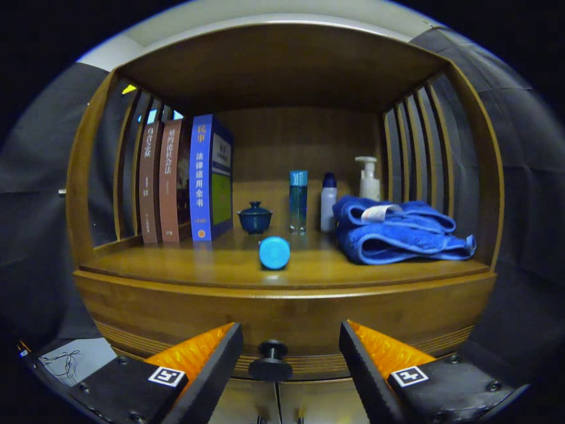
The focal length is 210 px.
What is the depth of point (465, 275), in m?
0.18
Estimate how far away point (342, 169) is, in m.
0.49
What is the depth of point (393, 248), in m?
0.23
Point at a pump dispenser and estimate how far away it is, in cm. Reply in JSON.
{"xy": [369, 178], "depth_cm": 40.6}
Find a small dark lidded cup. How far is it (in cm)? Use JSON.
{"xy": [255, 217], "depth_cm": 40.0}
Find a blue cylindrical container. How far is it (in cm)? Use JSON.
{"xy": [274, 252], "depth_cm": 21.6}
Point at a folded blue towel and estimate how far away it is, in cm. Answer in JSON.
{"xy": [397, 231], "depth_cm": 22.1}
